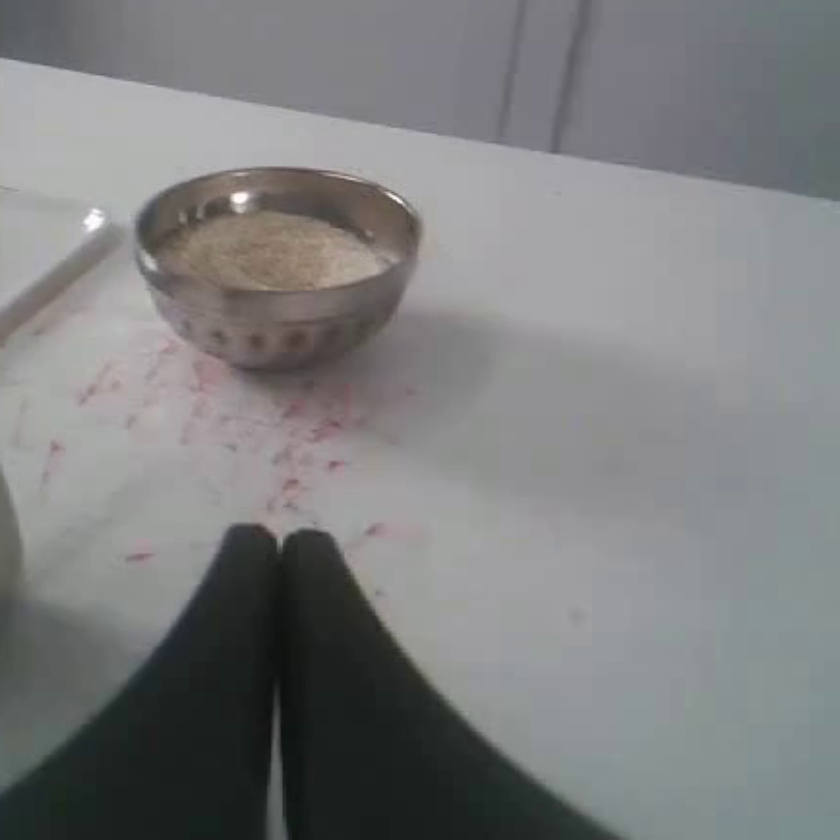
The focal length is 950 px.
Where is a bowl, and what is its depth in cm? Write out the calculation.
Pixel: (264, 330)
Edge pixels: (140, 269), (413, 269)
Size in the image = 413 - 140 = 273 px
Actual size ≈ 12.8 cm
Depth = focal length * actual size / size in the image = 950 * 12.8 / 273 = 44.5 cm
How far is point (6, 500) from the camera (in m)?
0.31
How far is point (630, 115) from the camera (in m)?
1.01
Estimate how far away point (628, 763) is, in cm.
29.5
